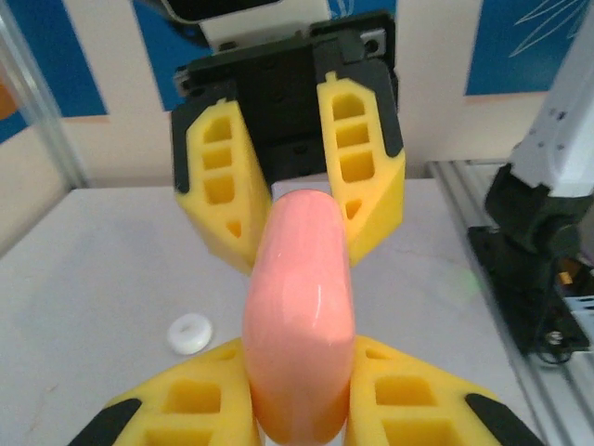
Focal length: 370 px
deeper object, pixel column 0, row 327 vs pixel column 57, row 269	Pixel column 57, row 269.
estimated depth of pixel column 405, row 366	7 centimeters.
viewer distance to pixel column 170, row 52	62 centimeters.
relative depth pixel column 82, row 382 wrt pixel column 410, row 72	-22 centimeters.
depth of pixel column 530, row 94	61 centimeters.
